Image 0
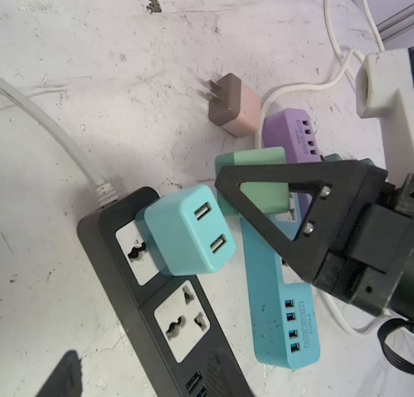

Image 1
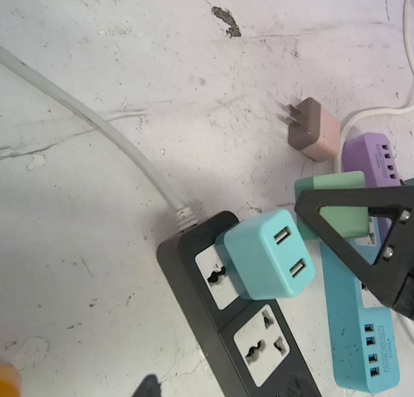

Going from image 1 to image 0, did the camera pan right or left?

right

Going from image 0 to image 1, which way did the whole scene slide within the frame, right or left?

right

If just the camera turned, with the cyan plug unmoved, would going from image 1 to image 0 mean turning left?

no

